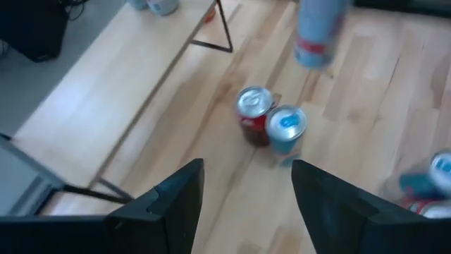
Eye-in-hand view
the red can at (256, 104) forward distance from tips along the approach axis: 235 millimeters
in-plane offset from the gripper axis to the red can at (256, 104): 31 millimeters right, 26 millimeters down
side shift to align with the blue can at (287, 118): 70 millimeters right
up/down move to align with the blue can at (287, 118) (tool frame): 37 millimeters down
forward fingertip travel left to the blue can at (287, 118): 198 millimeters
